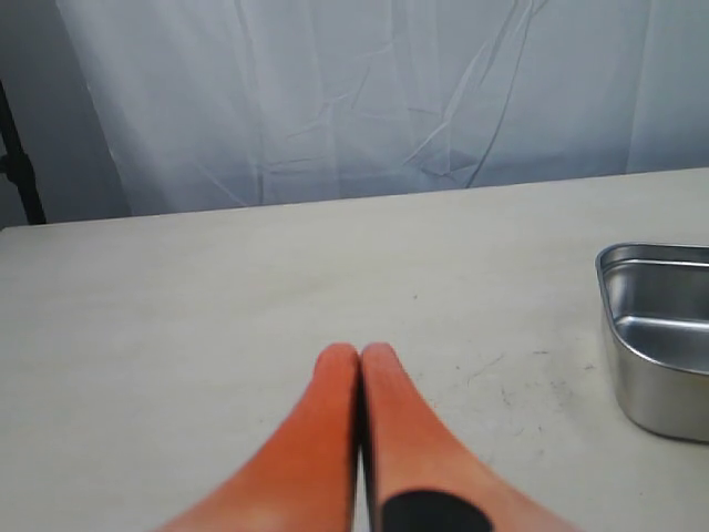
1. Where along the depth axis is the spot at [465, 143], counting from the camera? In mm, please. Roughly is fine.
738mm.
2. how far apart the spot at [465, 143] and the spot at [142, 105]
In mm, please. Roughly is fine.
424mm.
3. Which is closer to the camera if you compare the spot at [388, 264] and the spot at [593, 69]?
The spot at [388, 264].
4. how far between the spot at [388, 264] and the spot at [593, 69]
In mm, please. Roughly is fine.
387mm.
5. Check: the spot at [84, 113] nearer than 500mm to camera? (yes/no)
No.
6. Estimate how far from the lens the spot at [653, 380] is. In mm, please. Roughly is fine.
319mm.
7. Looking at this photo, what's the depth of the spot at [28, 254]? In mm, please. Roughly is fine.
644mm.
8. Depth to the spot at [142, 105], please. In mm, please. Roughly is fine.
697mm.
